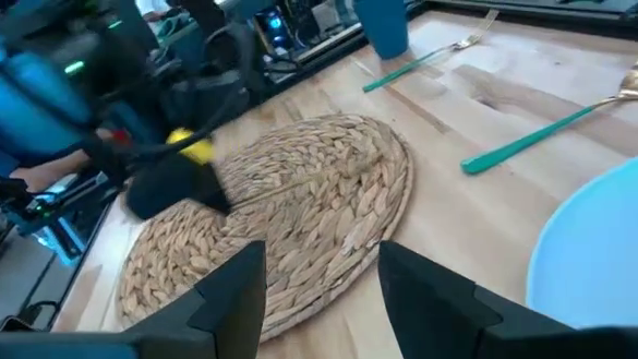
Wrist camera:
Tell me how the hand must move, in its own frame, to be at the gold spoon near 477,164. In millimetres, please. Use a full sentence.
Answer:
The fingertips will meet the gold spoon near 477,164 after a gripper-frame move of 155mm to the right, 27mm down and 208mm forward.
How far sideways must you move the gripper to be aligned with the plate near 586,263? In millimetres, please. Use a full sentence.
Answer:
In the left-right direction, the plate near 586,263 is displaced from the claw by 162mm to the right.
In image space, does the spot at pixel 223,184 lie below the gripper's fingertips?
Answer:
No.
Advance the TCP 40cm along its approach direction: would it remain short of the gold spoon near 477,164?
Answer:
no
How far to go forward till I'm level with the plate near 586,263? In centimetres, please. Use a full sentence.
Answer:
The forward distance from the fingertips along the gripper's pointing direction to the plate near 586,263 is 8.2cm.
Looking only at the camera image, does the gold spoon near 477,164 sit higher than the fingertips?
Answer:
Yes.
